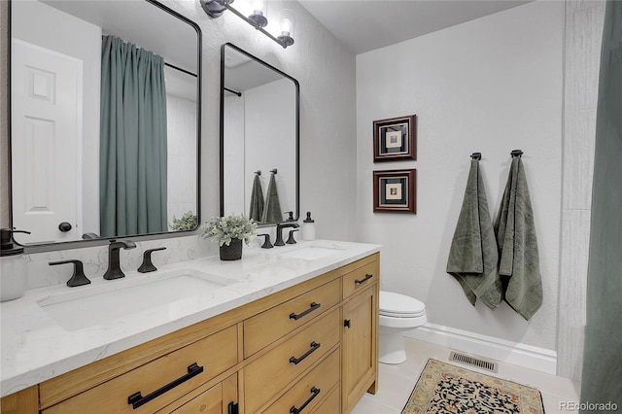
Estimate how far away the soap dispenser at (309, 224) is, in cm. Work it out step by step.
Opposite edges: (308, 211), (308, 240)
Actual span ≈ 20.3 cm
Span in the image = 240 - 211 = 29 px
Focal length ≈ 300 px
Distance = focal length × actual span / span in the image = 300 × 20.3 / 29 = 210.0 cm
